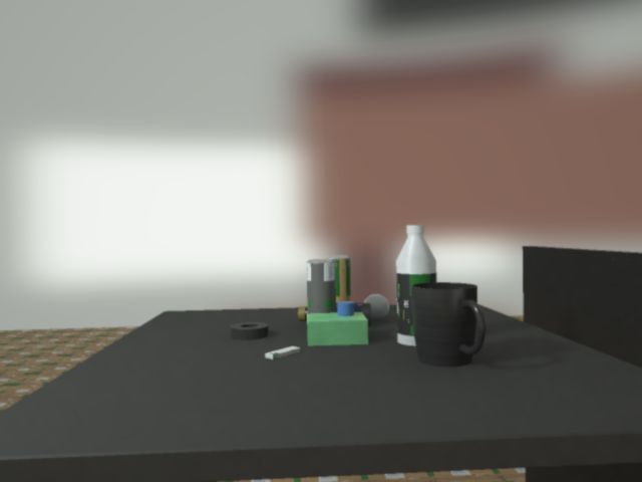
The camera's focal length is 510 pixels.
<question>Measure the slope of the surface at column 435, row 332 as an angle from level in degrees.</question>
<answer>85°.</answer>
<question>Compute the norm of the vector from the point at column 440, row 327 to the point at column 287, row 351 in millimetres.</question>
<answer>234 mm.</answer>
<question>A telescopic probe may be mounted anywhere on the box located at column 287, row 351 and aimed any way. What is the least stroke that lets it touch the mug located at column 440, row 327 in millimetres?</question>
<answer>178 mm.</answer>
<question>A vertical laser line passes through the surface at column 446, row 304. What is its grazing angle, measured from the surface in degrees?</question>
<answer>1°.</answer>
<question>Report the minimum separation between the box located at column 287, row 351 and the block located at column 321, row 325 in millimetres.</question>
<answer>39 mm.</answer>
